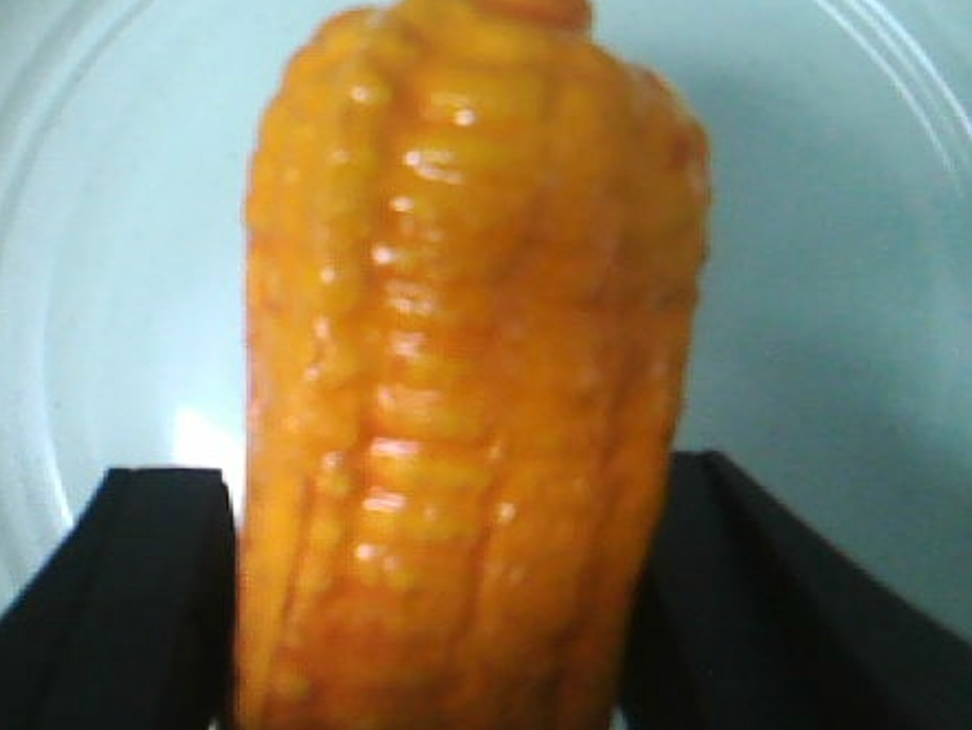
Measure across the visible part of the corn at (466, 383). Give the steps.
Actual span ≈ 3.6 cm
Edges: (248, 371), (683, 395)
Span in the image = sqrt((683 - 248)^2 + (395 - 371)^2) = 436 px
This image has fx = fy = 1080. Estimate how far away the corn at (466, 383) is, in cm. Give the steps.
Depth = focal length * actual span / span in the image = 1080 * 3.6 / 436 = 8.9 cm
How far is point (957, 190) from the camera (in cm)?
15.7
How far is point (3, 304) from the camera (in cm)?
18.0
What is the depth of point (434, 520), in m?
0.082
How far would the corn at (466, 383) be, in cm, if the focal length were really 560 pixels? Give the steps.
Depth = focal length * actual span / span in the image = 560 * 3.6 / 436 = 4.6 cm
